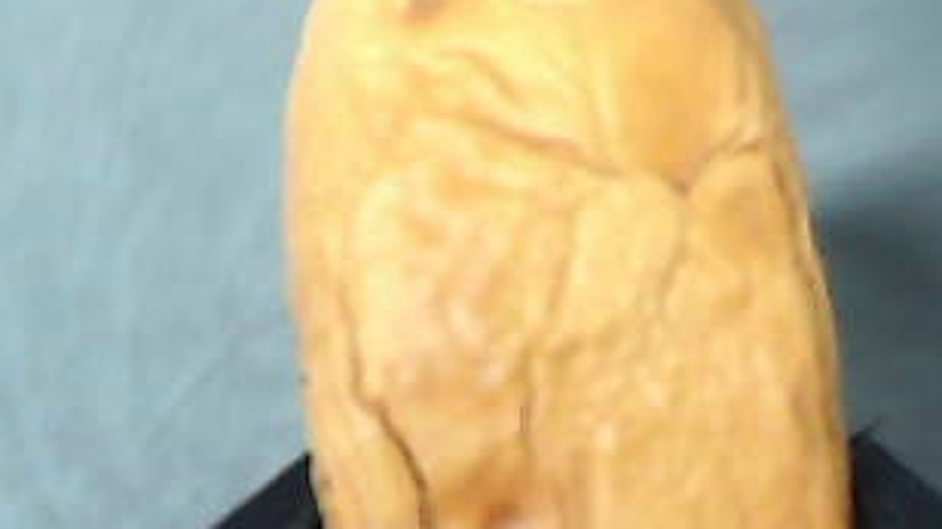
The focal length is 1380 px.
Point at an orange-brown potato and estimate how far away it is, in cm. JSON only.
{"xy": [564, 350], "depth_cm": 9.9}
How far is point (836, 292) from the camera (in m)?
0.216
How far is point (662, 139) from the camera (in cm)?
10.8
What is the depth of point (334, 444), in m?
0.101
